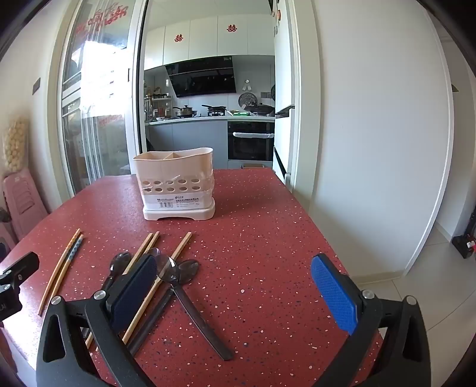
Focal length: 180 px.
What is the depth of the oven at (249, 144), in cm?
202.0
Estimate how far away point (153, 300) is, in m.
0.185
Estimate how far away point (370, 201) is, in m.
0.547
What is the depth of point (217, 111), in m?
2.087
